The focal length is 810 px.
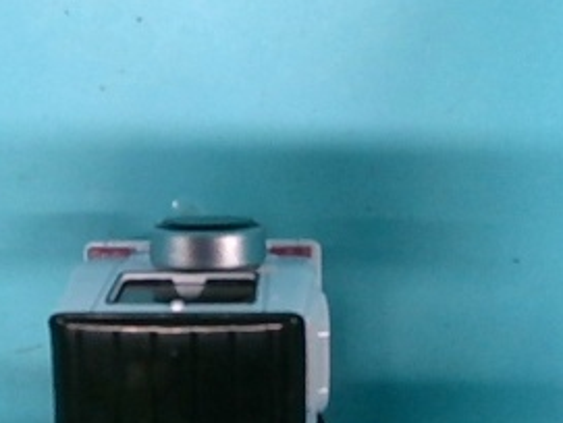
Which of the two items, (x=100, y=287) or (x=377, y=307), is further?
(x=377, y=307)

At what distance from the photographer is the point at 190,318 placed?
0.433 ft

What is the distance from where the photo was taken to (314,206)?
0.189m

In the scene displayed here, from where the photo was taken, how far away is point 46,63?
0.178m

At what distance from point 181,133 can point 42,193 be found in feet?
0.115

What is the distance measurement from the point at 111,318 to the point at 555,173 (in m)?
0.114

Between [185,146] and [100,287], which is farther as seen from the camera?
[185,146]

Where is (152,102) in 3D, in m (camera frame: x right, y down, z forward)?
(-0.029, -0.025, 0.181)

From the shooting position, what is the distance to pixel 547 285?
19.8cm

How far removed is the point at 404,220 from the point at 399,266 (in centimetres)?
1.1

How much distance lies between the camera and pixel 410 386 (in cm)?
20.0

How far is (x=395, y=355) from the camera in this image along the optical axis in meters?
0.198

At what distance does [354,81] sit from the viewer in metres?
0.184

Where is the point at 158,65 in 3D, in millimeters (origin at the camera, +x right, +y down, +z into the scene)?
(-28, -33, 180)

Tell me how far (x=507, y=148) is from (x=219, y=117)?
68mm

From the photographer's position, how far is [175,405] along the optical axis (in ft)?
0.440

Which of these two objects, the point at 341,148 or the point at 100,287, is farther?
the point at 341,148

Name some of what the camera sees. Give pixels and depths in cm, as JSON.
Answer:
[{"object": "white jeep toy", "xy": [188, 403], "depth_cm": 13.4}]
